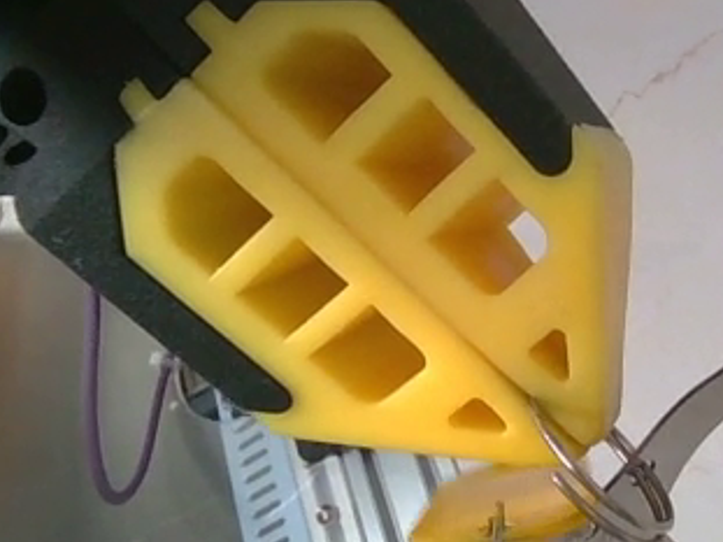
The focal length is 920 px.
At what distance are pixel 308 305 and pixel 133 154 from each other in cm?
2.6

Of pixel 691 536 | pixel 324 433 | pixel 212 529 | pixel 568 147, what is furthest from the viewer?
pixel 212 529

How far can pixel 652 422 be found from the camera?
1.377 ft

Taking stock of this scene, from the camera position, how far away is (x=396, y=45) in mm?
91

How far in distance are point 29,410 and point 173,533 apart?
0.170 meters

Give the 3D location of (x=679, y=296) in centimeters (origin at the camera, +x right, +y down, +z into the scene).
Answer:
(15.8, 1.3, 43.8)

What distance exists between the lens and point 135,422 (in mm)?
595

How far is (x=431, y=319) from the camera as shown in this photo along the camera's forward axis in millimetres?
102

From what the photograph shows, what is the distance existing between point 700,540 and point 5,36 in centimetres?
36.6

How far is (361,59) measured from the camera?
0.098 meters

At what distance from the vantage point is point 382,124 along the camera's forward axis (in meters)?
0.095

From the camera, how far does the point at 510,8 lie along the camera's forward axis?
9.7 centimetres

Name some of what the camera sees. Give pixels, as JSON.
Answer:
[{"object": "small ring", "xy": [605, 480]}]

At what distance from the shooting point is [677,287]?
1.446 feet

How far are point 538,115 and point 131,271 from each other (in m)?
0.049

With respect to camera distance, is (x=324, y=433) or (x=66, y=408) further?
(x=66, y=408)

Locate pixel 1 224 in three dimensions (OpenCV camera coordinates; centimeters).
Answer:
(-28.2, -3.7, 76.8)

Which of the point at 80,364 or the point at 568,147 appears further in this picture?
the point at 80,364
